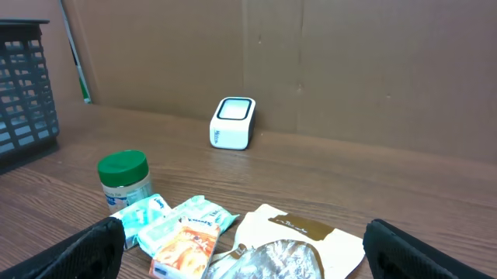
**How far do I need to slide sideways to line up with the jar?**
From here, 173 millimetres to the left.

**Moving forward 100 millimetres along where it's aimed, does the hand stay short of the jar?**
Yes.

